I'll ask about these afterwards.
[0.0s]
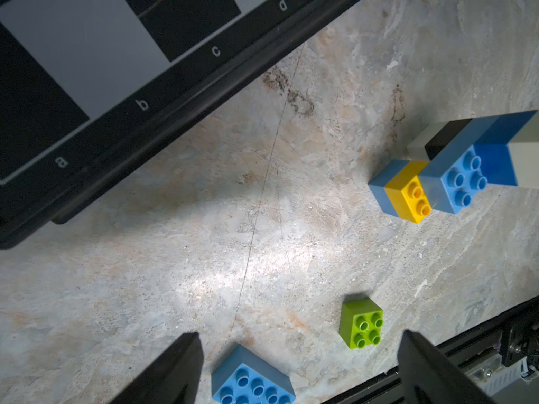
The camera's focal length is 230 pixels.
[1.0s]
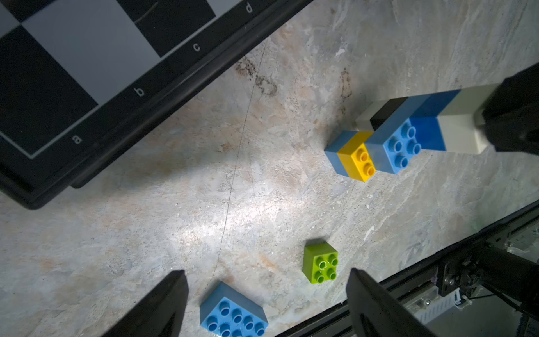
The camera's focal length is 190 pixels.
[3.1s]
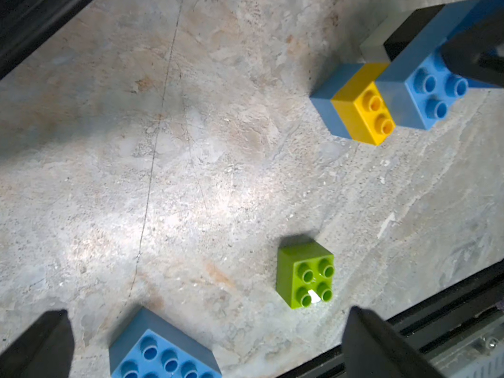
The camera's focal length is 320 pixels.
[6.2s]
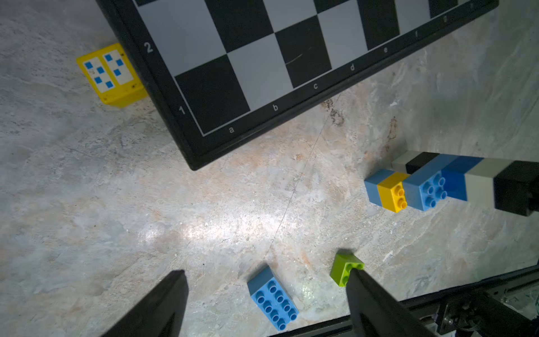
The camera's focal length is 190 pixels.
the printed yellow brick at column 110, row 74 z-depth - 12.6 cm
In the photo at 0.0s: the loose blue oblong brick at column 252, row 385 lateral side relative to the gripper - left
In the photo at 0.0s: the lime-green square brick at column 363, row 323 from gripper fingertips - 12.7 cm
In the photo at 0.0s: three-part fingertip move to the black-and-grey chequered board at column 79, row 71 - left by 8.7 cm, then up by 9.3 cm, then forward by 4.3 cm
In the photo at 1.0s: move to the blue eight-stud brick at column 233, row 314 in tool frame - left by 3.0 cm, then down by 10.1 cm, then forward by 3.7 cm
